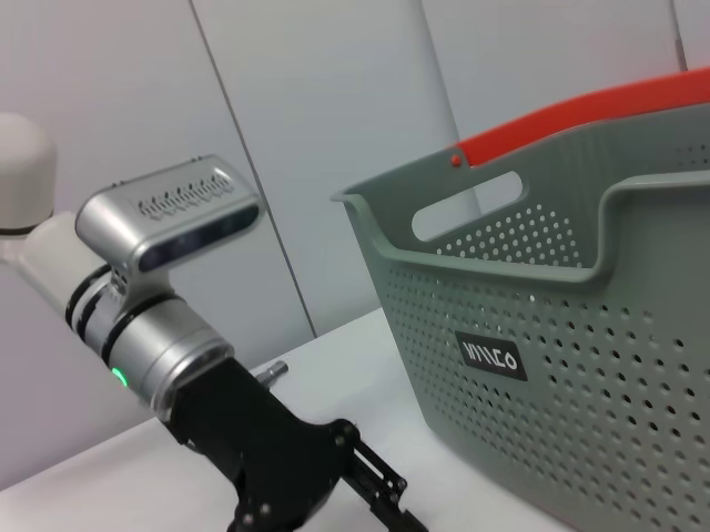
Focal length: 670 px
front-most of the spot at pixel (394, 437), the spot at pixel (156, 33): the spot at pixel (394, 437)
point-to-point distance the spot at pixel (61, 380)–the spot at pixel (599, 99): 624mm
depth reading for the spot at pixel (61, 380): 756mm
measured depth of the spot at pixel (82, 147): 738mm
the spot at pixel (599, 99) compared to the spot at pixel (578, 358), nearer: the spot at pixel (578, 358)
